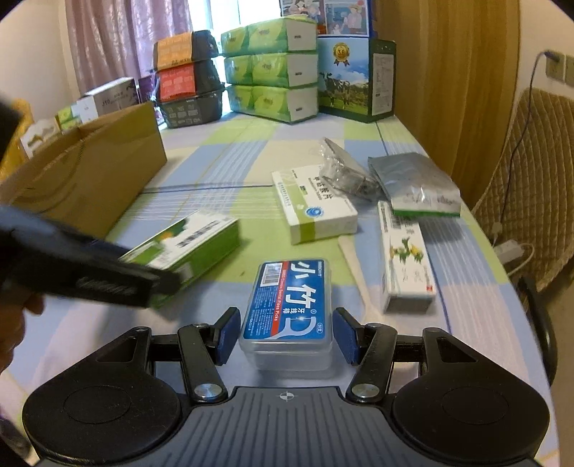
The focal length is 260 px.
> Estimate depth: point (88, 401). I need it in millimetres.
42
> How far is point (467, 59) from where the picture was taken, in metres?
0.496
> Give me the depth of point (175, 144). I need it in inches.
21.4
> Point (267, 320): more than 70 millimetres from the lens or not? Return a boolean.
True
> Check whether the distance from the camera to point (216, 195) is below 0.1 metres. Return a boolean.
False
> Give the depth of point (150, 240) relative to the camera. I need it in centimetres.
22.5
